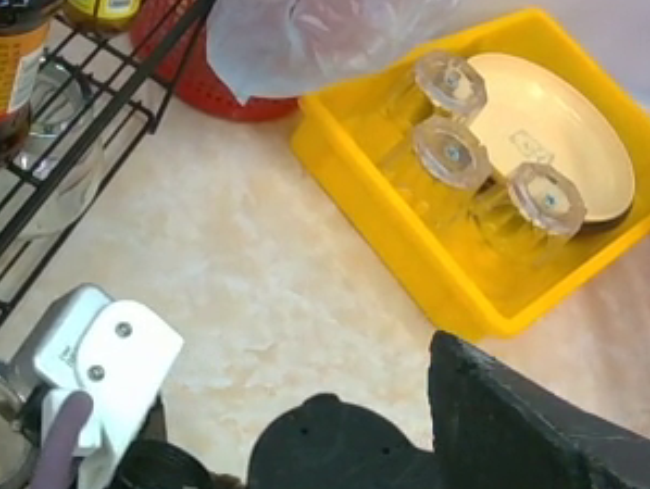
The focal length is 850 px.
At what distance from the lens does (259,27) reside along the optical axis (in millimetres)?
545

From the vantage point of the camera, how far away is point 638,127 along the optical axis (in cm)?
89.0

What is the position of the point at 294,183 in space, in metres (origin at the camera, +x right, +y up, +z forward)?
(-0.026, 0.050, 0.700)

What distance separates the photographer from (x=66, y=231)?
0.561 metres

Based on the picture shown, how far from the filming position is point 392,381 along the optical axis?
24.92 inches

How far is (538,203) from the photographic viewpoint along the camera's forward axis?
2.250ft

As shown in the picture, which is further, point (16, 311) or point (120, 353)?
point (16, 311)

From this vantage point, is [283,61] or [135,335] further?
[283,61]

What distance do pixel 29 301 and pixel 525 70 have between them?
22.38 inches

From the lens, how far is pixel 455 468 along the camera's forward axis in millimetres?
136

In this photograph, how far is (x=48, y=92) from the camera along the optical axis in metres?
0.459

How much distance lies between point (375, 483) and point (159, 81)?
1.473ft

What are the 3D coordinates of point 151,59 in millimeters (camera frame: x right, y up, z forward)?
(-100, 106, 479)

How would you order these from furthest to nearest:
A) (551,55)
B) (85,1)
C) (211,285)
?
(551,55) > (211,285) > (85,1)

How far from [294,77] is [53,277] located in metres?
0.208

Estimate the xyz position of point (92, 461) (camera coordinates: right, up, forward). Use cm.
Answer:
(-7.9, -7.4, 28.0)

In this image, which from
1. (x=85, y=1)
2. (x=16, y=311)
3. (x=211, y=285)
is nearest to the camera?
(x=85, y=1)

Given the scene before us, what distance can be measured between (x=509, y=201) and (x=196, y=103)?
25.8cm

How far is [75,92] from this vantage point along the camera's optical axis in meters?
0.478

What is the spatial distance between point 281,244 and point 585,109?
15.65 inches

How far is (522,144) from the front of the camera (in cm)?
84.8

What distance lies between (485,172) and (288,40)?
0.675 feet

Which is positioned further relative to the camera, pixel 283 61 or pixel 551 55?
pixel 551 55
